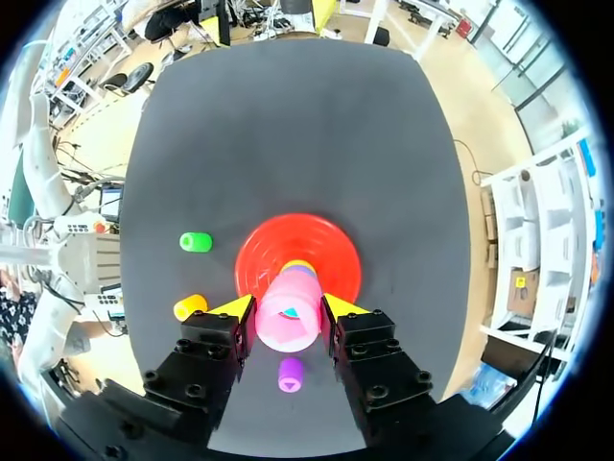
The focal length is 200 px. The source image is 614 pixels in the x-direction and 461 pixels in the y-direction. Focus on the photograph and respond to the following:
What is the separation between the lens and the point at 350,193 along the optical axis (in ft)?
0.938

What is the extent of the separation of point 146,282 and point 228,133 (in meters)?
0.304

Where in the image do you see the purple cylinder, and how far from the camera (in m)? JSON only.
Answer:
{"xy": [290, 376], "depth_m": 0.216}

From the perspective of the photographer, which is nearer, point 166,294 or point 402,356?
point 402,356

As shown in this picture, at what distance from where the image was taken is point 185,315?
221 mm

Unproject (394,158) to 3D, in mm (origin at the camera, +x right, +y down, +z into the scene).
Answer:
(161, -107, 290)

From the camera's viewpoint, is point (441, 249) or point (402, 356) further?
point (441, 249)

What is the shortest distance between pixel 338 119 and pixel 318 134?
4.8 centimetres

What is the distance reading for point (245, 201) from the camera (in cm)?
29.1

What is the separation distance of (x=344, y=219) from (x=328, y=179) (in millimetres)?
63

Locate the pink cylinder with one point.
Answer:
(290, 318)

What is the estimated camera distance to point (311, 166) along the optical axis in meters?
0.293

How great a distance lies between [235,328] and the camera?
0.072 metres

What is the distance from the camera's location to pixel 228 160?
30.0cm

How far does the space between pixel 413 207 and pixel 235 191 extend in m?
0.277

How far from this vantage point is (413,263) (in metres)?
0.269

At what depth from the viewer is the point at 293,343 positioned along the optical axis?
88 millimetres

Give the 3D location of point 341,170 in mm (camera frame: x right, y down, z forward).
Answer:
(68, -81, 291)
